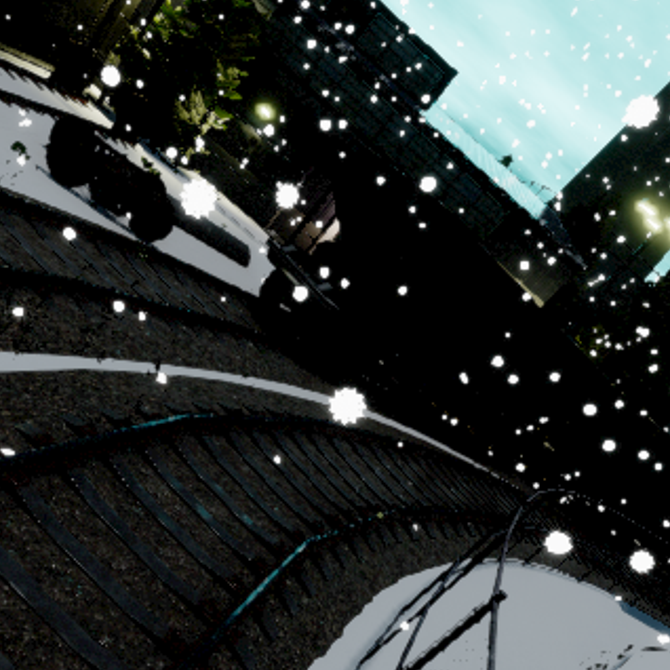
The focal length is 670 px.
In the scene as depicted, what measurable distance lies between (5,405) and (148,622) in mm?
2561

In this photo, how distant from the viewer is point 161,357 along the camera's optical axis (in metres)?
9.97

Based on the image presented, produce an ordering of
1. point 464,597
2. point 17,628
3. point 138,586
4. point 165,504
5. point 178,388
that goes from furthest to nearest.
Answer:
point 464,597 → point 178,388 → point 165,504 → point 138,586 → point 17,628

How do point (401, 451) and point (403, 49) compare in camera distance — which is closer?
point (401, 451)

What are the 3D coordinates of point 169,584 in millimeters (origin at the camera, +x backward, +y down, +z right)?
(-5340, 2131, -1407)

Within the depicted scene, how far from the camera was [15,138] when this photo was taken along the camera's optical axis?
47.7 feet

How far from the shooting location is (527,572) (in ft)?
49.9

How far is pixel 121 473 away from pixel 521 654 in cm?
777

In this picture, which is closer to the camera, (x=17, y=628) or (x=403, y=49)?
(x=17, y=628)

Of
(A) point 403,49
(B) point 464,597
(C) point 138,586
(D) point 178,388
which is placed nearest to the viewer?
(C) point 138,586

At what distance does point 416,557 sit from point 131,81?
76.7 ft

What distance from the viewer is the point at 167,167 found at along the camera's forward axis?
27.0 m

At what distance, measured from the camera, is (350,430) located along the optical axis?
12.9 meters

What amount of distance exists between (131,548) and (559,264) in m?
29.9

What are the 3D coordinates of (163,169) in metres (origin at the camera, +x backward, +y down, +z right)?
(-25.77, -5.89, -6.48)

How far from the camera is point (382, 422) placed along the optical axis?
56.4 feet

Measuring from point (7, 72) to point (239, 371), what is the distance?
12.6m

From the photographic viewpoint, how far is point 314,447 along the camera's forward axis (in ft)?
37.3

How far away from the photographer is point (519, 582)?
1399 centimetres

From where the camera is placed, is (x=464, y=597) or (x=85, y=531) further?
(x=464, y=597)

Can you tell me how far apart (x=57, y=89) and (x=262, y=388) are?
597 inches

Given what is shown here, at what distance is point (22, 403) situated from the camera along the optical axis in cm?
614

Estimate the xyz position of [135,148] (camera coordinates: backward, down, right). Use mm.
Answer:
(-24529, -6345, -7133)
